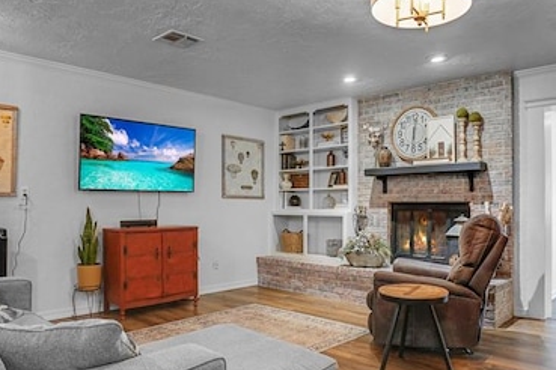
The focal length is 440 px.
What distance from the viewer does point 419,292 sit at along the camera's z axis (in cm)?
271

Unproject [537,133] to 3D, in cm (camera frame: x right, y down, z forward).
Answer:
(250, -50, 405)

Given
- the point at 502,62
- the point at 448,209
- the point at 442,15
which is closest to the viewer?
the point at 442,15

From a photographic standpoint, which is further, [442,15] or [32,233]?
[32,233]

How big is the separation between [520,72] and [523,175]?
99cm

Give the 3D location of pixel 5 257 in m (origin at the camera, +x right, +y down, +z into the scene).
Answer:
(-2.11, 0.58, 3.73)

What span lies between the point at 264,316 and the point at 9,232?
2341 mm

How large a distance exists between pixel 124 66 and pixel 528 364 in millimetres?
4209

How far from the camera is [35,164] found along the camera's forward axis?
4303 mm

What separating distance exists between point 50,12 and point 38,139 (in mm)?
1457

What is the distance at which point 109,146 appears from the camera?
15.2 feet

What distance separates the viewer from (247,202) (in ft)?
19.6

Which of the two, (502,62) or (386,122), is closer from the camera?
(502,62)

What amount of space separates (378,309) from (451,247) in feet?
6.15

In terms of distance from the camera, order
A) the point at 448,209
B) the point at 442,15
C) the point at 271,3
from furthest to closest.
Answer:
the point at 448,209, the point at 271,3, the point at 442,15

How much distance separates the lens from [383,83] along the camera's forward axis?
4.76m

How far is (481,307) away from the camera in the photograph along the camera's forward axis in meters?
2.95

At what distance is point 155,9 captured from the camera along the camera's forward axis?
3103mm

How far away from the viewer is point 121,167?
471 centimetres

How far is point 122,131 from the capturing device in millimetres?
4720

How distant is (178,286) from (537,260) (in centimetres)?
359

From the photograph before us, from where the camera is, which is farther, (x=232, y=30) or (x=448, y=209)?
(x=448, y=209)

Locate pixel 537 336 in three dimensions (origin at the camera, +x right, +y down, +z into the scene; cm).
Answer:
(215, 125, 341)
